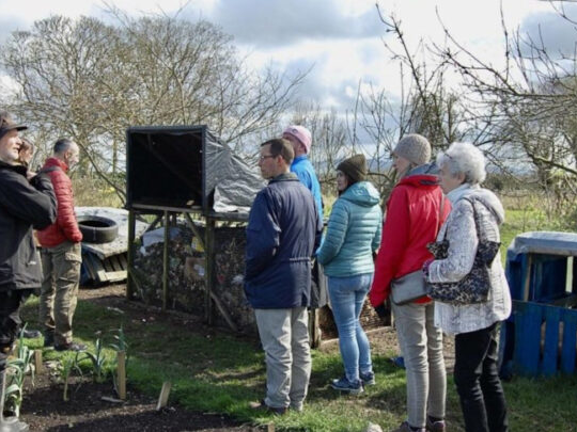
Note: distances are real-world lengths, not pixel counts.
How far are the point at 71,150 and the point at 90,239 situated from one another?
3569 millimetres

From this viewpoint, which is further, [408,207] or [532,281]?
[532,281]

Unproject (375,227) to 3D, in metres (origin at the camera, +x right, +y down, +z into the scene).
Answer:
(0.66, 0.09, 5.08)

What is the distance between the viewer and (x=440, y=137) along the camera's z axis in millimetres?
6826

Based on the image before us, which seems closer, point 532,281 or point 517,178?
point 532,281

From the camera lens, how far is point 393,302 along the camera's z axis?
3982 millimetres

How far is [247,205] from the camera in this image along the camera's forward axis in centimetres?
730

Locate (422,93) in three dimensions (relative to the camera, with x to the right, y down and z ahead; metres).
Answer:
(1.32, -1.21, 6.65)

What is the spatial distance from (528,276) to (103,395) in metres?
3.43

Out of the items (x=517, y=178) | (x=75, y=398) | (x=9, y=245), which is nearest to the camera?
(x=9, y=245)

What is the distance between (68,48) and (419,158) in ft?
35.4

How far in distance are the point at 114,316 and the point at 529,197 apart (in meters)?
7.72

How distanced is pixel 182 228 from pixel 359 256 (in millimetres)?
3361

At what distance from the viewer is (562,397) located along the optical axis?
4925mm

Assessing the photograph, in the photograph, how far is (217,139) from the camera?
7.11 meters

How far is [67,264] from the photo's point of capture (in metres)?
5.73

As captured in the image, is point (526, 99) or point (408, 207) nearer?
point (408, 207)

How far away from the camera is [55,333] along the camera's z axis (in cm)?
581

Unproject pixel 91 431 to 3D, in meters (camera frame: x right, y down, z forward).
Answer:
(-1.19, 1.31, 4.06)

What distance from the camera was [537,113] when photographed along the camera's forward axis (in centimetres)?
508

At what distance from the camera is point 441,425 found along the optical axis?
13.5 feet

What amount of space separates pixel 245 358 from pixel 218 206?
66.9 inches

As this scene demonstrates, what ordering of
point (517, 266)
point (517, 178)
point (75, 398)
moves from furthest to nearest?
point (517, 178)
point (517, 266)
point (75, 398)
